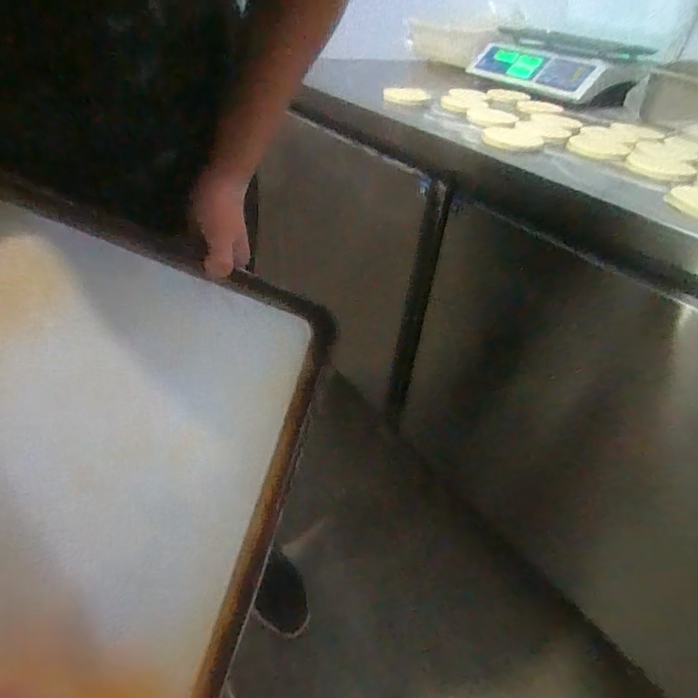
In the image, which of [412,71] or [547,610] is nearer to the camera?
[547,610]

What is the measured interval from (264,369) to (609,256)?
0.489 m

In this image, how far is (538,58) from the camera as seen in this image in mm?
1167

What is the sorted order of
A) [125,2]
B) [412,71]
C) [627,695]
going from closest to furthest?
1. [125,2]
2. [627,695]
3. [412,71]

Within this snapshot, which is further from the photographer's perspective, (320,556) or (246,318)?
(320,556)

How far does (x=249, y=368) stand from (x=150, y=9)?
35.4 cm

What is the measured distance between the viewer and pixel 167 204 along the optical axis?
45.6 cm

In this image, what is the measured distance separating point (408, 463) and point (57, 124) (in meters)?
0.914

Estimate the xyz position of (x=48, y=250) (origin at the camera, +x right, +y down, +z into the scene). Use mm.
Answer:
(-291, -95, 449)

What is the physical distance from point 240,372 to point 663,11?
57.20 inches

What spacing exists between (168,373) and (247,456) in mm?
128

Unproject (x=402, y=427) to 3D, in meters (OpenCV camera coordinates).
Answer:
(0.128, 0.190, 1.115)

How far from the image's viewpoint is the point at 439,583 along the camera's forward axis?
96.4 cm

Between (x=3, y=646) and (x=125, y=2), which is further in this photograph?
(x=3, y=646)

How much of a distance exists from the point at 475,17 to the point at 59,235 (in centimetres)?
150.4

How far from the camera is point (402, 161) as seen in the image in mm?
896

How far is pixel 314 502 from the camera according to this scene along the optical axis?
3.417ft

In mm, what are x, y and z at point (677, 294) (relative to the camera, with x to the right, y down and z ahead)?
(414, -69, 585)

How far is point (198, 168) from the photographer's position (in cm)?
46.5

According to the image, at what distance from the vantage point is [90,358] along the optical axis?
0.474 meters

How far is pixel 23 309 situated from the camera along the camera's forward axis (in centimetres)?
44.2

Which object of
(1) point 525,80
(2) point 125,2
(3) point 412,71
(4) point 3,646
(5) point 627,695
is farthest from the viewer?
(3) point 412,71

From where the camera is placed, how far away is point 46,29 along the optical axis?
382 millimetres
